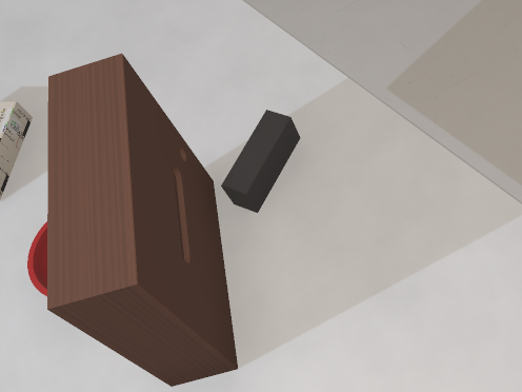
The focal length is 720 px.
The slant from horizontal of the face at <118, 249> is 0°.
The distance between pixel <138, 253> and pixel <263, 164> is 6.4 inches.
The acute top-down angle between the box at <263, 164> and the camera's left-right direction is 60°.
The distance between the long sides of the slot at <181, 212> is 0.5 inches.
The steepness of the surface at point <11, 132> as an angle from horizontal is 89°.
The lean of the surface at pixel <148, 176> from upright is 0°.
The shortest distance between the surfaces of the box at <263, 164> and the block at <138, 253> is 0.5 inches.
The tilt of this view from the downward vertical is 35°.
